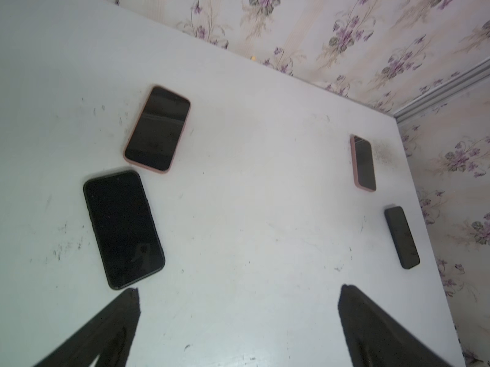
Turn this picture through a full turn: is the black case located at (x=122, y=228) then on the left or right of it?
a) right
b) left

b

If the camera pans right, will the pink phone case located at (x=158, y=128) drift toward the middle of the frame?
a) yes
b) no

b

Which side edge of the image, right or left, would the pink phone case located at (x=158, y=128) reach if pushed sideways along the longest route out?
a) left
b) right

b

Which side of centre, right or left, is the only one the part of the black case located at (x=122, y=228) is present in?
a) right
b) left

b

